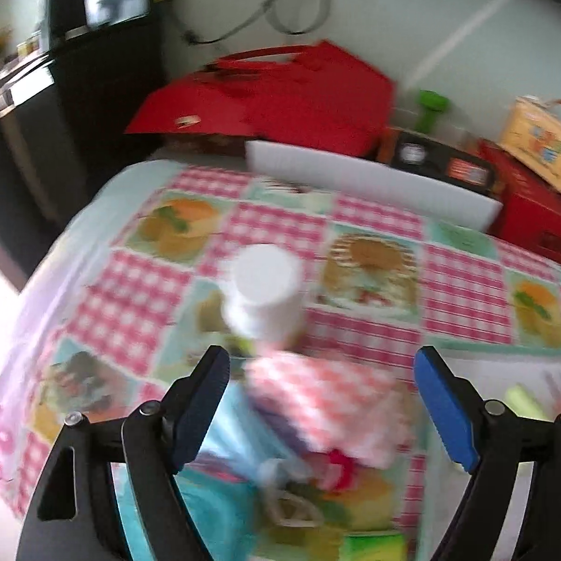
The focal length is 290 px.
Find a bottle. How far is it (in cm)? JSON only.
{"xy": [265, 295], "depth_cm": 16.9}
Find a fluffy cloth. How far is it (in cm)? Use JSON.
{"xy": [334, 402], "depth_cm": 17.7}
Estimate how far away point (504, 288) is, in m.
0.315
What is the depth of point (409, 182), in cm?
39.3
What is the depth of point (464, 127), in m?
0.557
